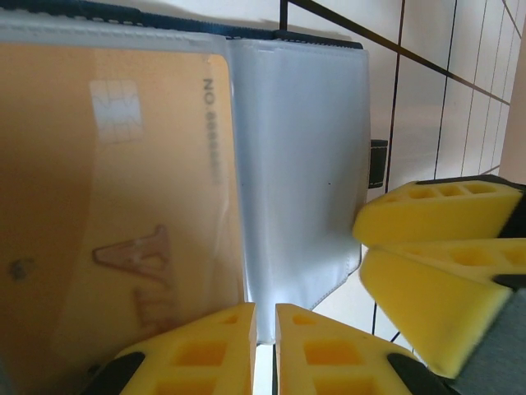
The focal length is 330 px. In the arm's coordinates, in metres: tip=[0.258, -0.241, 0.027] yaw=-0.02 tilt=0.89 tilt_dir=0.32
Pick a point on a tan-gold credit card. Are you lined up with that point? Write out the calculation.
Tan-gold credit card: at (115, 206)
Going straight down, the gripper lands at: (240, 305)
Gap right in the image ≈ -0.034 m
Gap up in the image ≈ 0.037 m
Image right, in the arm's axes = (cos(yaw), sin(yaw)) = (cos(-0.02), sin(-0.02)) = (1.000, -0.020)
Image up, in the arm's axes = (-sin(yaw), cos(yaw)) = (0.020, 1.000)
Move = gap right × image right + gap up × image up = -0.034 × (1.000, -0.020) + 0.037 × (0.020, 1.000) = (-0.033, 0.038) m
Goal = tip + move = (0.258, -0.241) + (-0.033, 0.038) = (0.225, -0.203) m
Distance to move = √((-0.033)² + 0.038²) = 0.050 m
Lined up (within 0.02 m)? 0.050 ≥ 0.02, so no
